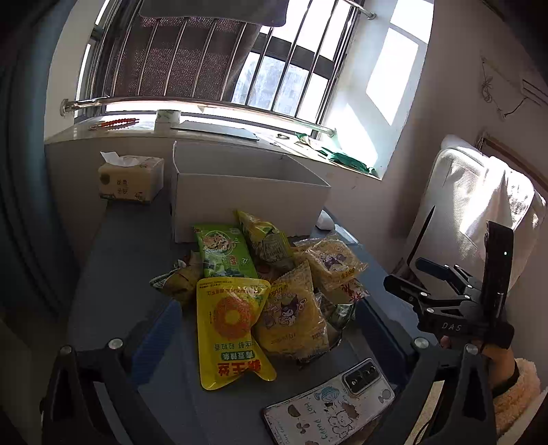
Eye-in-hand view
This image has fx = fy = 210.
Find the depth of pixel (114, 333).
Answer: 16.9 cm
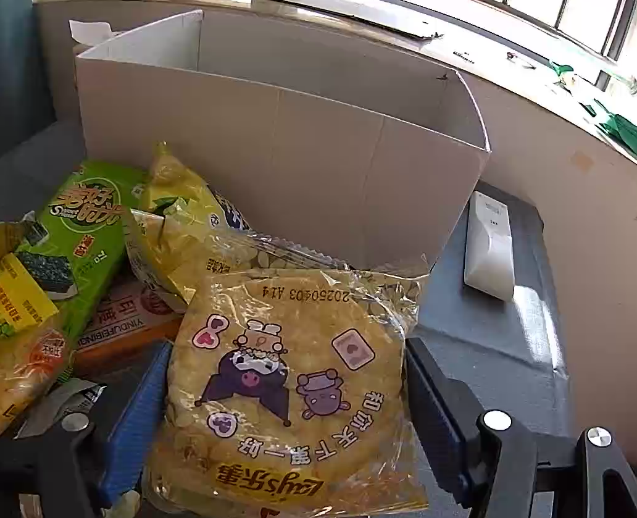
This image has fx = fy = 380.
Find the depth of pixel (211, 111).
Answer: 21.1 cm
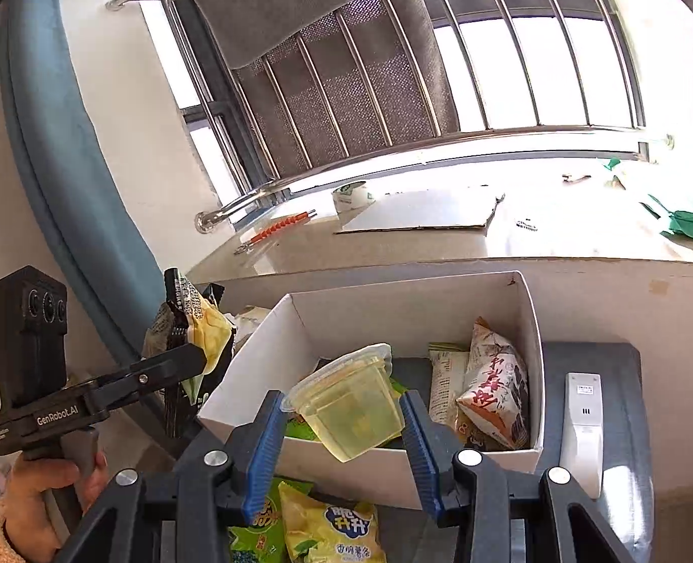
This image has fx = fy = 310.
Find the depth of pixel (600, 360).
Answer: 27.6 cm
